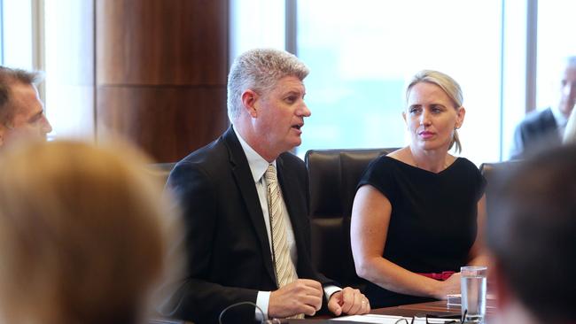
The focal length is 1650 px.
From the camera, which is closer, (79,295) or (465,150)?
(79,295)

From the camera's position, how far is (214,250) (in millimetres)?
5360

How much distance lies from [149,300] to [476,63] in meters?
11.5

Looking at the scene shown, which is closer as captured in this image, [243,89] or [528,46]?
[243,89]

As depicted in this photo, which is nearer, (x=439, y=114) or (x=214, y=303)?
(x=214, y=303)

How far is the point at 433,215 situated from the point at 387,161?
0.32 meters

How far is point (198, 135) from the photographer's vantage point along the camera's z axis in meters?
11.4

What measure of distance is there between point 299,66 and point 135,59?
16.9 feet

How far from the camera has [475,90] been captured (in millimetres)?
13001

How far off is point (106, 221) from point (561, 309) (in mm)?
406

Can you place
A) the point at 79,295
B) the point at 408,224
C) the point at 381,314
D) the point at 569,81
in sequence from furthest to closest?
the point at 569,81 > the point at 408,224 > the point at 381,314 > the point at 79,295

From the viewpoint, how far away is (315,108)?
40.5 ft

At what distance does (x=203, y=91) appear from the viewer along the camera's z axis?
11.4 metres

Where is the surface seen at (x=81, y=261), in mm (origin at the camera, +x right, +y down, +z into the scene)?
(-181, 87, 1449)

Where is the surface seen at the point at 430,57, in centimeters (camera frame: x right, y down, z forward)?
(109, -80, 1268)

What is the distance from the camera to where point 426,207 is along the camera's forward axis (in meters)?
6.58

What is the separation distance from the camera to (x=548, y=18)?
13160 millimetres

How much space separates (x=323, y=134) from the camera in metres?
12.4

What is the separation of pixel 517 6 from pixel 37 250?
469 inches

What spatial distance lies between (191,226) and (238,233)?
0.20 metres

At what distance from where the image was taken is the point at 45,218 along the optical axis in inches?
56.4

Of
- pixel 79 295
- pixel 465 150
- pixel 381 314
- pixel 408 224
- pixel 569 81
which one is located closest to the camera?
pixel 79 295

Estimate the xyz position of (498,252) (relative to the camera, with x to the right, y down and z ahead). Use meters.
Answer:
(0.19, 0.08, 1.48)
